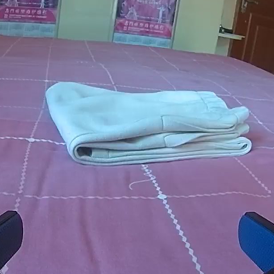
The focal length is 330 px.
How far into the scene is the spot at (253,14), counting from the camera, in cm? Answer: about 265.9 centimeters
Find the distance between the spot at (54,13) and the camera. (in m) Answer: about 1.898 meters
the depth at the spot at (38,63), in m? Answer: about 0.986 meters
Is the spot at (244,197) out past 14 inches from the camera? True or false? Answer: true
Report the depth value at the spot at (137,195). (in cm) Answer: about 42.2 centimeters
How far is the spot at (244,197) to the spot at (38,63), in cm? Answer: about 76.5 centimeters
